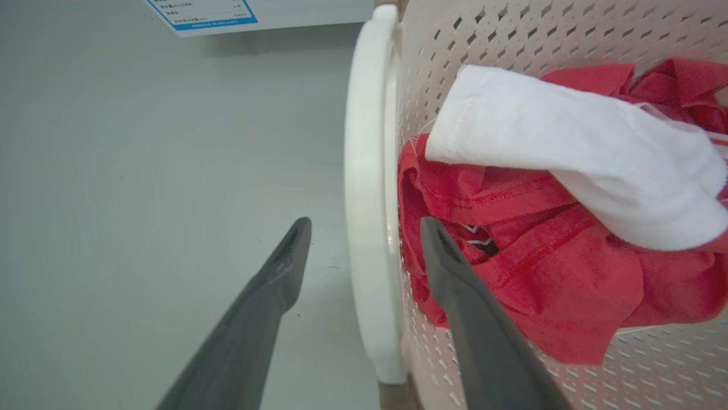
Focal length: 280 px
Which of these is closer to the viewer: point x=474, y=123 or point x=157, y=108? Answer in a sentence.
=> Point x=474, y=123 is the nearer one.
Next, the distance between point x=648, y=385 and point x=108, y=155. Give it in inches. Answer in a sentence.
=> It comes to 18.5 in.
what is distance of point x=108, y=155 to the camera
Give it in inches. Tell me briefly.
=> Somewhere near 10.5 in.
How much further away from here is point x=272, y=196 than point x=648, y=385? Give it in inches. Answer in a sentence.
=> It's 4.2 in farther away.
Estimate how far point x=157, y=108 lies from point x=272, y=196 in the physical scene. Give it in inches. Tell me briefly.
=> Roughly 6.0 in in a straight line.
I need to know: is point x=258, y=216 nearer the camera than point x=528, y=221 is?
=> no
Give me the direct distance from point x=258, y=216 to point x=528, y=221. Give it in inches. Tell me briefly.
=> Best guess: 8.5 in.
